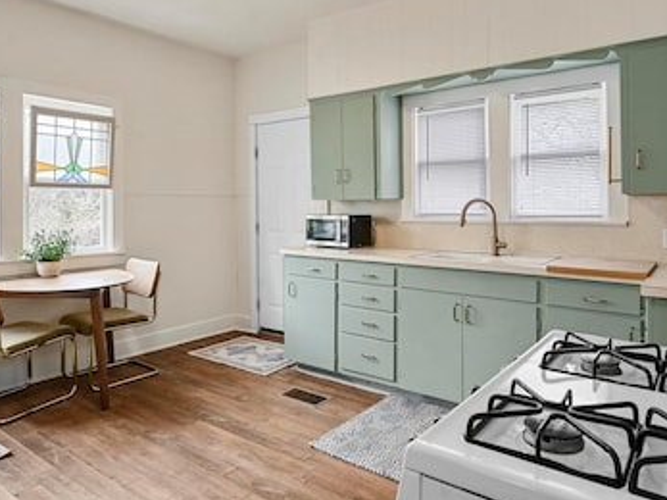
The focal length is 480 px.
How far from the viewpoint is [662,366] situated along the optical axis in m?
1.04

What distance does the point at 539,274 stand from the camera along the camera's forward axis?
8.56ft

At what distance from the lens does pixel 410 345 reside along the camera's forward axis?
3.22 m

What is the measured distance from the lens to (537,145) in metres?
3.15

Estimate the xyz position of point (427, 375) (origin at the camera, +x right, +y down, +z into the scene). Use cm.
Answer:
(62, 79, 315)

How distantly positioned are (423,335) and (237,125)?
3.16 metres

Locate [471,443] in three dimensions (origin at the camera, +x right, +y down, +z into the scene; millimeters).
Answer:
(218, 294, 758)

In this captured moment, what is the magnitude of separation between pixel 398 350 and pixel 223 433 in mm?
1175

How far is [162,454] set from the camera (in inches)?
108

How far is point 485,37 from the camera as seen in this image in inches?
117

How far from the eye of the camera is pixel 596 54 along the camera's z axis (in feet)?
8.43

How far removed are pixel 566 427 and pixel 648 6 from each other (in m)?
2.58

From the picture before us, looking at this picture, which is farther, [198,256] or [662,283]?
[198,256]

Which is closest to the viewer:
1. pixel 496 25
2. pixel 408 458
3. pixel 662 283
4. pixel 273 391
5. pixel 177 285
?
pixel 408 458

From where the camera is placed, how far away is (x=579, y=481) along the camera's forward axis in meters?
0.64

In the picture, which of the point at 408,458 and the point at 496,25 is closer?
the point at 408,458

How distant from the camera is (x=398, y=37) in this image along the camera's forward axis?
339 centimetres

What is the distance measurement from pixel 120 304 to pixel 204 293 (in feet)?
2.87

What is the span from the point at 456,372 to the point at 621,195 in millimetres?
1491

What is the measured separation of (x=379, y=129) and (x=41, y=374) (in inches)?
122

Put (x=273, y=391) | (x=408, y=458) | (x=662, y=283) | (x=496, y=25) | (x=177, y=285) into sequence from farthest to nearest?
1. (x=177, y=285)
2. (x=273, y=391)
3. (x=496, y=25)
4. (x=662, y=283)
5. (x=408, y=458)

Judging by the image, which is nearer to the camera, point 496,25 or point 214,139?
point 496,25

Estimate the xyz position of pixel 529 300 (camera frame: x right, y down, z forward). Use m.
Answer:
(1.11, 0.28, 2.66)
